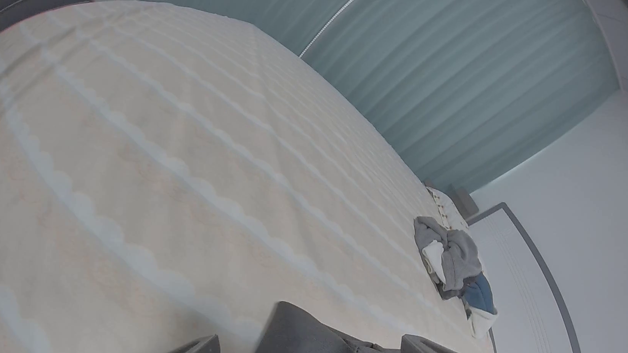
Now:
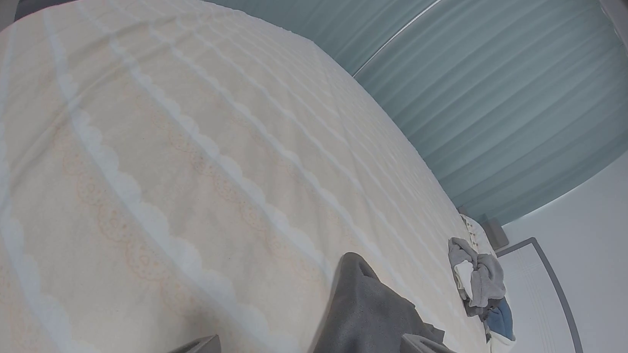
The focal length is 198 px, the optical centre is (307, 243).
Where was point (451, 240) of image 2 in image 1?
[417, 220]
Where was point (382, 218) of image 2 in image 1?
[319, 216]
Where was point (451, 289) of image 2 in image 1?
[420, 277]
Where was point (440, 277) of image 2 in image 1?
[405, 268]
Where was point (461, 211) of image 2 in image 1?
[427, 183]
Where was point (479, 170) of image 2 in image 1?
[441, 140]
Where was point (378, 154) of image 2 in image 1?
[320, 134]
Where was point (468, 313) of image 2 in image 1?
[443, 297]
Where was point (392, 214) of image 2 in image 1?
[335, 207]
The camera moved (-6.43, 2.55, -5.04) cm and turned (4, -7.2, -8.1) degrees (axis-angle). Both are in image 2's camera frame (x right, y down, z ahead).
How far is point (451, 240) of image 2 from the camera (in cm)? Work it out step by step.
Match in image 1: (417, 220)
Lens distortion: too large to triangulate
Depth ≈ 53.2 cm
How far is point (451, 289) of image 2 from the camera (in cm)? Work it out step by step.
Match in image 1: (420, 277)
Lens distortion: too large to triangulate
Depth ≈ 39.3 cm
